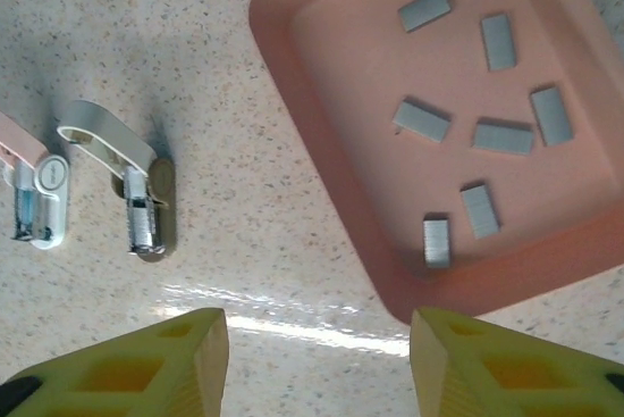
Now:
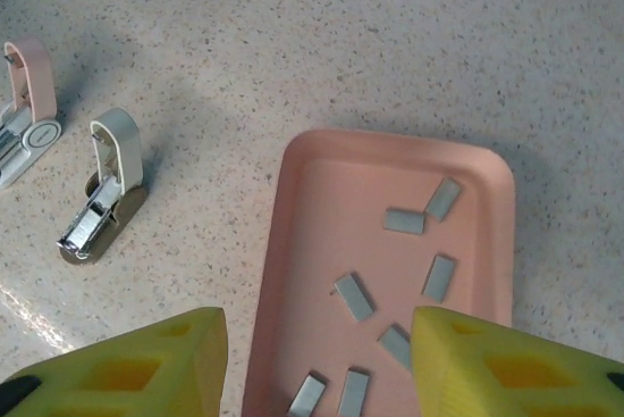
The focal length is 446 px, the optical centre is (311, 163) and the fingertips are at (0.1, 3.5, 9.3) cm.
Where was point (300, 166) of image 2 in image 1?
[284, 34]
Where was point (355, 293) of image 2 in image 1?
[420, 115]
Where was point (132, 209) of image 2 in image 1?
[168, 183]
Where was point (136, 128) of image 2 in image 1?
[104, 110]
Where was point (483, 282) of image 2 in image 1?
[550, 10]
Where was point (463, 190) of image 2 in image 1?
out of view
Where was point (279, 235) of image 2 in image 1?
[307, 115]
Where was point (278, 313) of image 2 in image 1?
[357, 184]
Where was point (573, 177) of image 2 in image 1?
out of view
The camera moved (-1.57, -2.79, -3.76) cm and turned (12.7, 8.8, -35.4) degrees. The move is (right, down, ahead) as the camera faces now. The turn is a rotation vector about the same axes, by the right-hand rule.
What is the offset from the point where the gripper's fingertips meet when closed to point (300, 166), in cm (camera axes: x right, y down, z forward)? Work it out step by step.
Match in image 1: (284, 34)
Lens distortion: small
Corrected for the turn = (284, 34) rotated by (-12.7, -8.8, 35.4) degrees = (269, 118)
Disparity in y = 118 − 166 = -48 px
Pixels from centre = 118 − 163 = -45 px
Depth = (focal length × move down − pixels from centre × move ahead) / disparity = (446 × (-2.79) − (-45) × (-3.76)) / (-48) = (-1244.34 − 169.2) / (-48) = -1413.54 / (-48) = 29.4 cm
Right of the camera = (x − centre x) × depth / focal length = (300 − 311) × 29.4 / 446 = -0.7 cm
Down from the camera = (y − centre y) × depth / focal length = (166 − 163) × 29.4 / 446 = 0.2 cm
Offset = (right, down, depth) − fingertips = (-0.7, 0.2, 29.4) − (0.1, 3.5, 9.3) = (-0.8, -3.3, 20.1) cm
Would closing now pinch that exact spot? no
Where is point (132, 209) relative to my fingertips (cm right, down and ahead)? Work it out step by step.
Match in image 1: (168, 183)
Lens distortion: small
Corrected for the turn = (168, 183) rotated by (-12.7, -8.8, 35.4) degrees = (75, 166)
Disparity in x = 75 − 132 = -57 px
Pixels from centre = 75 − 311 = -236 px
Depth = (focal length × move right − pixels from centre × move ahead) / disparity = (446 × (-1.57) − (-236) × (-3.76)) / (-57) = (-700.22 − 887.36) / (-57) = -1587.58 / (-57) = 27.9 cm
Right of the camera = (x − centre x) × depth / focal length = (132 − 311) × 27.9 / 446 = -11.2 cm
Down from the camera = (y − centre y) × depth / focal length = (209 − 163) × 27.9 / 446 = 2.9 cm
Offset = (right, down, depth) − fingertips = (-11.2, 2.9, 27.9) − (0.1, 3.5, 9.3) = (-11.3, -0.6, 18.6) cm
Would closing now pinch that exact spot? no
